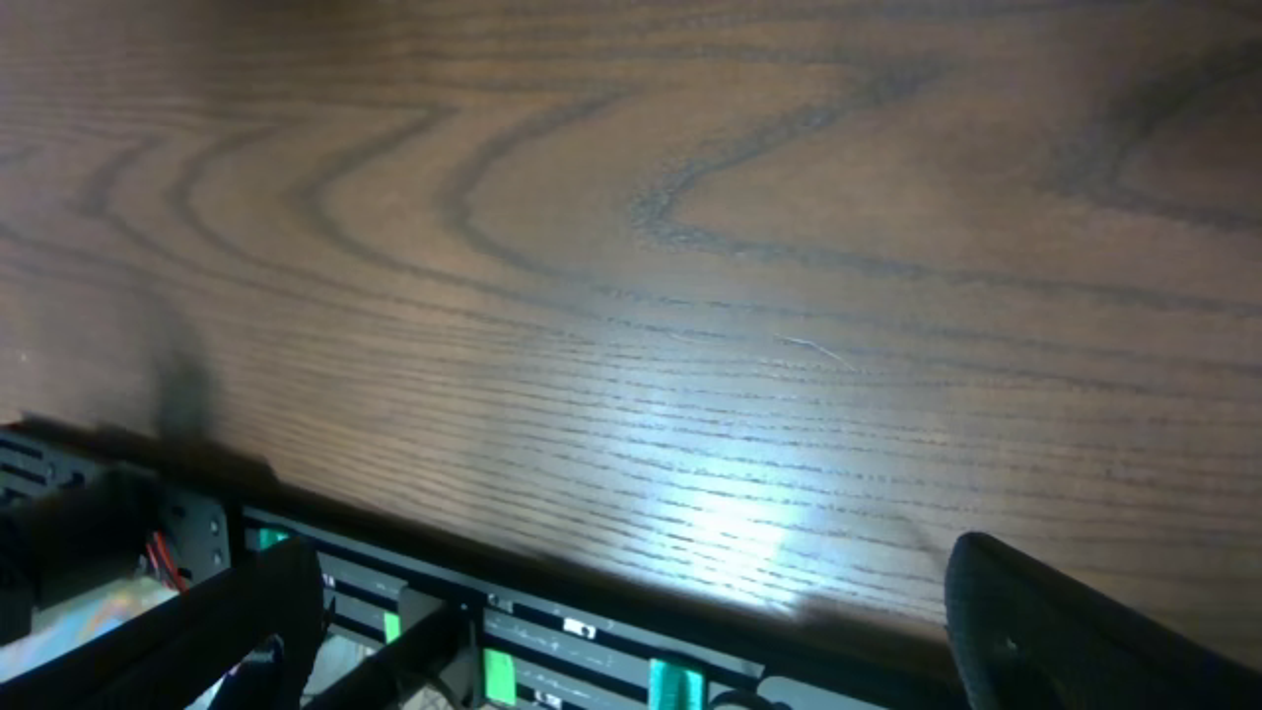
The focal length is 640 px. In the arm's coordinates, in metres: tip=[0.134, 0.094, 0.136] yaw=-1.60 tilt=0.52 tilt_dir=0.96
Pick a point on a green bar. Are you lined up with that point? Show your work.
Green bar: pixel (501, 673)
Going straight down, the gripper lands at: (808, 393)
Error right in the picture ≈ -0.129 m
Error up in the picture ≈ -0.144 m
Picture right, in the arm's axes = (cos(yaw), sin(yaw)) = (cos(-1.60), sin(-1.60)) = (-0.029, -1.000)
Picture up, in the arm's axes = (-sin(yaw), cos(yaw)) = (1.000, -0.029)
Move = error right · picture right + error up · picture up = -0.129 · (-0.029, -1.000) + (-0.144) · (1.000, -0.029) = (-0.140, 0.133) m
Goal = tip + move = (0.134, 0.094) + (-0.140, 0.133) = (-0.006, 0.227) m
Distance to move = √((-0.140)² + 0.133²) = 0.193 m
Lined up (within 0.02 m)? 0.193 ≥ 0.02, so no
